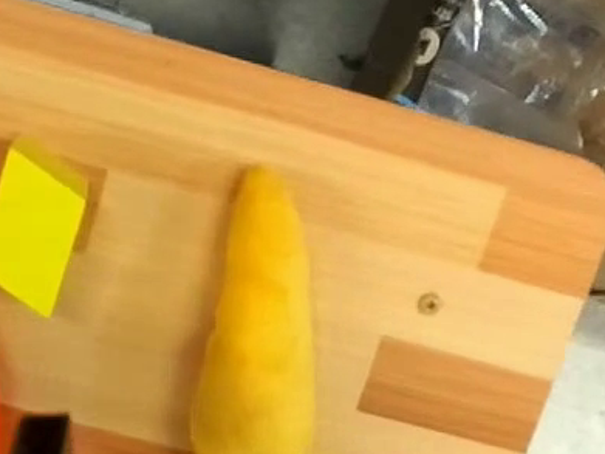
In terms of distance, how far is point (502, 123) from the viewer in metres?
0.924

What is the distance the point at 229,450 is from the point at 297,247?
0.228 ft

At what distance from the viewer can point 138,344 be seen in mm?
390

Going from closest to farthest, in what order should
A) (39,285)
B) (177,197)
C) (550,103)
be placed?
(39,285)
(177,197)
(550,103)

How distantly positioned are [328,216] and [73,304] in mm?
93

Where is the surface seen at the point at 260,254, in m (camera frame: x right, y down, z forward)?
(-0.014, 0.009, 0.367)

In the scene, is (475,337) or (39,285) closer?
(39,285)

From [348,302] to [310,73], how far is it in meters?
0.628

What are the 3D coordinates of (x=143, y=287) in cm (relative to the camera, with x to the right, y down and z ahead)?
(-5.5, 2.1, 38.7)

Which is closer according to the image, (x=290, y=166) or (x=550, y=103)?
(x=290, y=166)

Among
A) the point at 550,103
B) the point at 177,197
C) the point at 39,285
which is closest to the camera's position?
the point at 39,285

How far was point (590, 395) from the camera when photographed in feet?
3.402

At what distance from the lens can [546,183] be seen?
39.9 cm

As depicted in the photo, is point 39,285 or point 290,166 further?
point 290,166

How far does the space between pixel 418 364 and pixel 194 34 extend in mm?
639

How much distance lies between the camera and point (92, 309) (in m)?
0.386

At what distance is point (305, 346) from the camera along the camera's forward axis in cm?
36.9

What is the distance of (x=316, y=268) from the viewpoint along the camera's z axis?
0.393 m

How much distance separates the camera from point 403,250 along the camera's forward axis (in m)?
0.396

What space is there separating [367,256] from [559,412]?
69.3cm

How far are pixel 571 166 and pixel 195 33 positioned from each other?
2.083 ft

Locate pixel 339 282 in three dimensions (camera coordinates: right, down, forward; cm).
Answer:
(1.2, 2.0, 39.5)

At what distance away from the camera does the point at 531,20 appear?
917 mm
